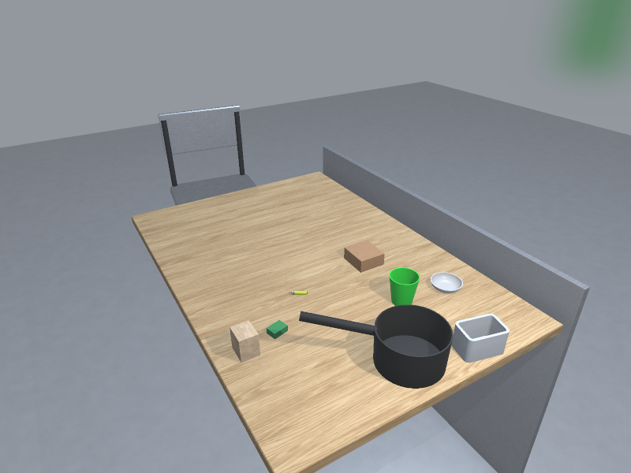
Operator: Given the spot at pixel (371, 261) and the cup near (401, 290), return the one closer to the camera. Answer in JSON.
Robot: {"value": "cup near (401, 290)"}
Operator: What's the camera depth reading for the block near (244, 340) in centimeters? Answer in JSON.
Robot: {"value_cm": 104.5}
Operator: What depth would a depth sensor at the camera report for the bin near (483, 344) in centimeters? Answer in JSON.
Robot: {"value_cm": 104.6}
